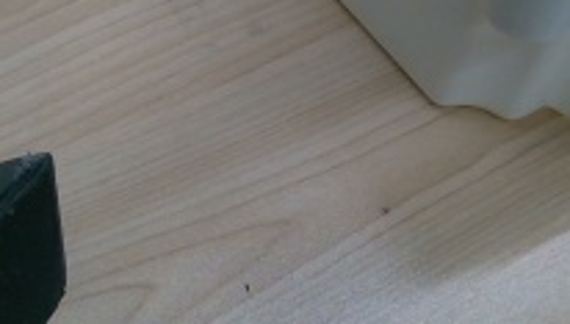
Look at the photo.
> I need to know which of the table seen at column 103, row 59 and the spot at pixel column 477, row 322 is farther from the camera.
The table seen at column 103, row 59
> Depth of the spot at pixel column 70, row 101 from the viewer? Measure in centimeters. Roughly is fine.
Around 20 cm
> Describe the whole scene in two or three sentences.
A pale surface with a wood-grain pattern fills most of the view, with a couple of tiny dark specks on it. A dark, angular piece juts in at the left edge, probably part of the gripper. A light grey or off-white object with a wavy edge is partly visible at the top right.
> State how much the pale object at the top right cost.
The photo doesn't show what it cost, so I can't tell.
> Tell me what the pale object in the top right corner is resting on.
a light wood-grain surface
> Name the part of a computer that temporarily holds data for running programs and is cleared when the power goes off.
RAM (random-access memory)
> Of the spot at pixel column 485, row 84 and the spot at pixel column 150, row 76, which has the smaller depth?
The spot at pixel column 485, row 84
